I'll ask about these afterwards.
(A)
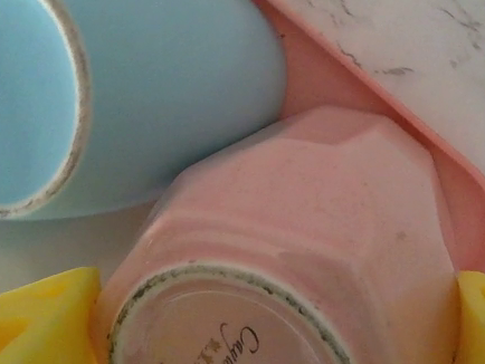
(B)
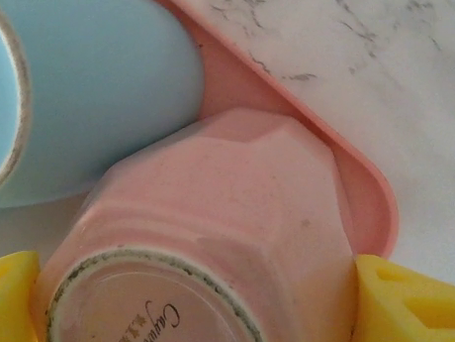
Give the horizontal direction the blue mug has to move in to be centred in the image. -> right
